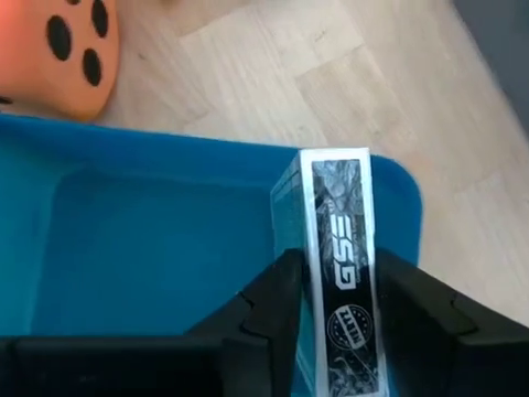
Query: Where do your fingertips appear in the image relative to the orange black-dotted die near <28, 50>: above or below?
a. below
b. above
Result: a
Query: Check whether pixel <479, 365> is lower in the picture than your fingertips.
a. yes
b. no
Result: a
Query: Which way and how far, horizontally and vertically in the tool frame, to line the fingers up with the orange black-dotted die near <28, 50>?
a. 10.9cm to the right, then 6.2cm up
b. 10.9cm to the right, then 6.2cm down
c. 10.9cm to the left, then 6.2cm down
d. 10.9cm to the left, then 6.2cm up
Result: d
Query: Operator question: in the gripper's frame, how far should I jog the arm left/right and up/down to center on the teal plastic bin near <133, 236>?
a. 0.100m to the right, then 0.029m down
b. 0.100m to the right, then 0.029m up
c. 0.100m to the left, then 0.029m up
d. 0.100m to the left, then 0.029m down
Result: d
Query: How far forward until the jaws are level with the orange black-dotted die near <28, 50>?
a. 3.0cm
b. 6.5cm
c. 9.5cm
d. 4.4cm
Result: d
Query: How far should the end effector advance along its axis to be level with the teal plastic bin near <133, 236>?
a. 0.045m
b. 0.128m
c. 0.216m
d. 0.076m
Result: d
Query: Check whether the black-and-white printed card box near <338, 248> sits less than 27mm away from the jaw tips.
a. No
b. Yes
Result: b
